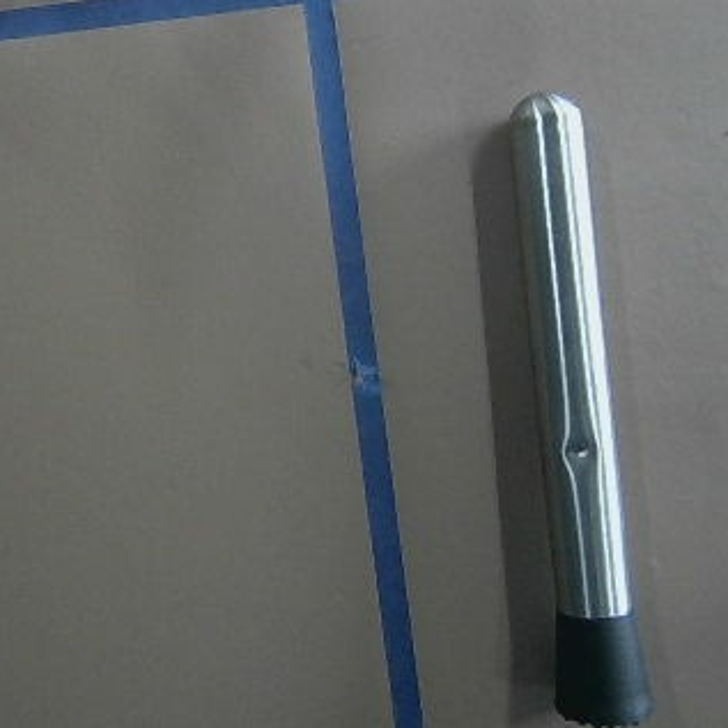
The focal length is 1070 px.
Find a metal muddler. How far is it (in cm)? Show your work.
Position in the image: (602, 690)
Edge pixels: (556, 98), (606, 727)
Apparent span = √((606 − 556)² + (727 − 98)²) = 631 px
Actual span ≈ 20.8 cm
Distance = focal length × actual span / apparent span = 1070 × 20.8 / 631 = 35.3 cm
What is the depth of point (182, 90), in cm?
36.2
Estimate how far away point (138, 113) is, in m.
0.361
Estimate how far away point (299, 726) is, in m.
0.368
